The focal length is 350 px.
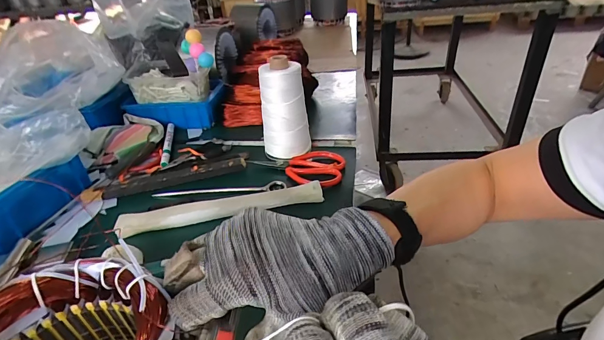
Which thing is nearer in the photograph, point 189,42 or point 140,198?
point 140,198

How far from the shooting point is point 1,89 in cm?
58.0

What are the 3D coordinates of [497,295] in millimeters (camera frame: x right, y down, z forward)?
(667, 427, 1180)

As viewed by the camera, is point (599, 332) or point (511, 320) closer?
point (599, 332)

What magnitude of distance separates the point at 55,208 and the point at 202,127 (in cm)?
29.9

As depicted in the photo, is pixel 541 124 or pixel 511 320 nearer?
pixel 511 320

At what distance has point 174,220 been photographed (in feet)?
1.627

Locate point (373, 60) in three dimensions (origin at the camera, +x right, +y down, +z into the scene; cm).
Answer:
(53.7, -82.5, 260.7)

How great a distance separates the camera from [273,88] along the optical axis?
55.2cm

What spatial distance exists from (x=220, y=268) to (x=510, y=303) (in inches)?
48.01

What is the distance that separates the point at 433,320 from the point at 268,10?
1096 mm

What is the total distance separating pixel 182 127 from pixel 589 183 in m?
0.671

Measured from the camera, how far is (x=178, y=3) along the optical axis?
30.03 inches

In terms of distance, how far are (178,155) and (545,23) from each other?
1.291 meters

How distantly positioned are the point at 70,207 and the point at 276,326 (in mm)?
497

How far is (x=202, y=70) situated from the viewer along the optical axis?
69.8 cm

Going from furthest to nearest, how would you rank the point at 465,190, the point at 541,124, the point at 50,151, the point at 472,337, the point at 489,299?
the point at 541,124
the point at 489,299
the point at 472,337
the point at 50,151
the point at 465,190

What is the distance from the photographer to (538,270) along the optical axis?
1.202m

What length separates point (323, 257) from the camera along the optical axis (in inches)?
8.91

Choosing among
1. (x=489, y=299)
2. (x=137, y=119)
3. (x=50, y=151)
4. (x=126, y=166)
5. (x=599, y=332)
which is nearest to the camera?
(x=599, y=332)

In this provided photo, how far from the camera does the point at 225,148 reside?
664 mm

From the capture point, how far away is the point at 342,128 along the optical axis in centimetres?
71.2

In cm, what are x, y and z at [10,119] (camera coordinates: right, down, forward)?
(-45.3, -7.8, 53.8)
